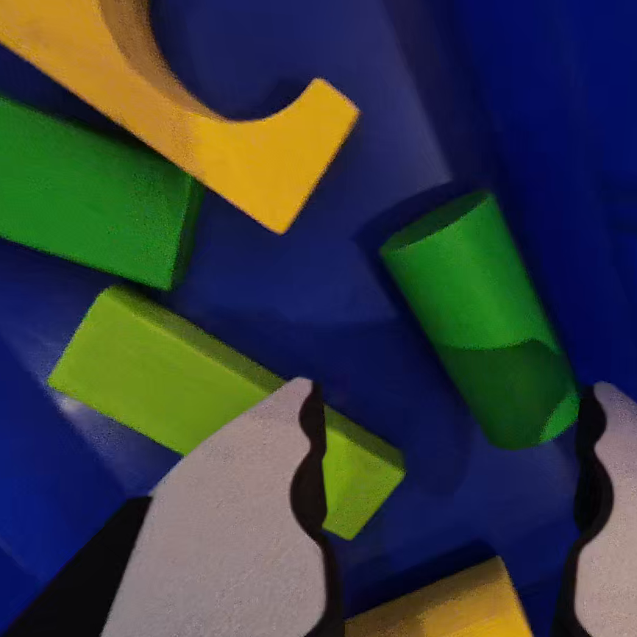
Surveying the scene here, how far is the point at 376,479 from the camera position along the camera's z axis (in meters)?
0.167

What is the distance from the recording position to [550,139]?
125 mm

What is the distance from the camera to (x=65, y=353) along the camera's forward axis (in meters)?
0.162

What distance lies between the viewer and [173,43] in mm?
159

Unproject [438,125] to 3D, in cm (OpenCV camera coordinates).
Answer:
(3.2, -4.8, 15.7)

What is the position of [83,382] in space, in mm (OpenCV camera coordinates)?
(-56, 18, 164)

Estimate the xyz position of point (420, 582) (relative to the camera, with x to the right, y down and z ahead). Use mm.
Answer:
(35, 92, 193)

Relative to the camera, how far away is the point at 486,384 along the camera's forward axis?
14.2 cm

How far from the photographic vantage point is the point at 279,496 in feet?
0.301

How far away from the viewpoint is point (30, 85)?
6.43 inches

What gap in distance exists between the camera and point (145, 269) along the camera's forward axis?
155mm

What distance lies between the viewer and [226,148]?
0.433 feet

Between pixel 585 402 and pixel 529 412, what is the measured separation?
0.030m
